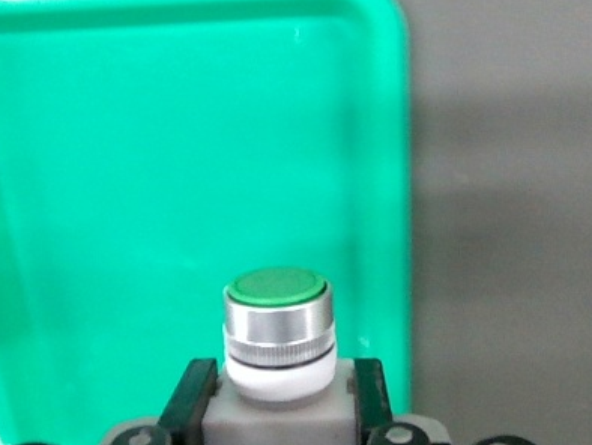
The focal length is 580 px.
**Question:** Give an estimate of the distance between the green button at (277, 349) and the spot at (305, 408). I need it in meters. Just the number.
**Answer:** 0.018

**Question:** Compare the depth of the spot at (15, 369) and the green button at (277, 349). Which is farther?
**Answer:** spot at (15, 369)

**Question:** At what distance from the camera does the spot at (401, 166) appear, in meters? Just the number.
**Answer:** 0.306

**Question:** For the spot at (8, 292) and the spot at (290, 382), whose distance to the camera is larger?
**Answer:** spot at (8, 292)

